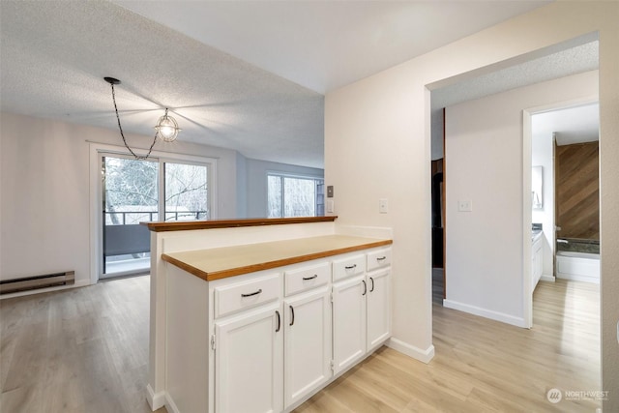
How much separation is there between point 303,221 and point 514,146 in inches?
87.6

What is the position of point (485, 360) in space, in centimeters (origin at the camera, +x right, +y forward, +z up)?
(132, 195, -116)

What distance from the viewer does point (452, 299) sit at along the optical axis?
2979 millimetres

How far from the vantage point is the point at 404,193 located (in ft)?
6.75

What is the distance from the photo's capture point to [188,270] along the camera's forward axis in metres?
1.24

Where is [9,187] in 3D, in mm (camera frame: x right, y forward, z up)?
(-3893, 3369, 251)

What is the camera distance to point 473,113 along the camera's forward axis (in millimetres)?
2842

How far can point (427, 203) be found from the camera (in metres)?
2.01

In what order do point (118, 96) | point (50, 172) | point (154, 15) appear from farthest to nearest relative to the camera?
point (50, 172) → point (118, 96) → point (154, 15)

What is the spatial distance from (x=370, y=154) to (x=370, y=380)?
1710mm

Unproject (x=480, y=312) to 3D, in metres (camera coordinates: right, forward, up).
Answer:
(1.81, 2.75, -1.13)

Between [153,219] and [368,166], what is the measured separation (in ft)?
13.5

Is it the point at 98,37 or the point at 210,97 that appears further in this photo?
the point at 210,97

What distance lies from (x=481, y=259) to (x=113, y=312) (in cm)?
406

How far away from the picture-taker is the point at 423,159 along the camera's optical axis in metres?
1.95

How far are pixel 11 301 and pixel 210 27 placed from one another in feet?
13.6

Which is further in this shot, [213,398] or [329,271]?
[329,271]

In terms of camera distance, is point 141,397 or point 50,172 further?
point 50,172

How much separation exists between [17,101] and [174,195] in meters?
2.31

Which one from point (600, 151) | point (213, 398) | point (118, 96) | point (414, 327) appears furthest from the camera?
point (118, 96)

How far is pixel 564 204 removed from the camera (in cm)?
482

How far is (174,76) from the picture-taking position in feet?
7.84

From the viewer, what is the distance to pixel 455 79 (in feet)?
6.09
